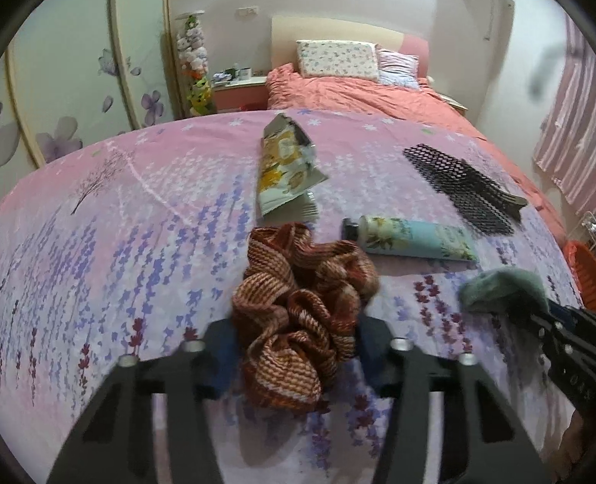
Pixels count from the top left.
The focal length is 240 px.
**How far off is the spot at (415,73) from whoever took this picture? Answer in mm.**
around 1573 millimeters

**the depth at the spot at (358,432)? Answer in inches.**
around 3.4 inches

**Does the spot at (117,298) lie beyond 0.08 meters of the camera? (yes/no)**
yes

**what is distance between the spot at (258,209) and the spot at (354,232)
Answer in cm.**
around 7.8 centimeters

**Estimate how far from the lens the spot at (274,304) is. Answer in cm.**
around 9.7 centimeters

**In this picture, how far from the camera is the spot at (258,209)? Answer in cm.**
around 18.3 centimeters

